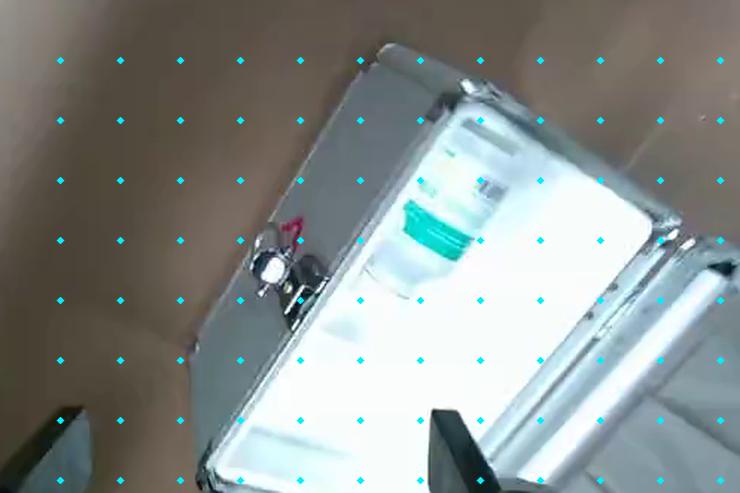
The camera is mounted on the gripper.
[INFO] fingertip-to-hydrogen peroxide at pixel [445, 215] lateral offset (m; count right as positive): 0.08
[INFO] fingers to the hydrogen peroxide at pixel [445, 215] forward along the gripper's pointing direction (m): 0.11
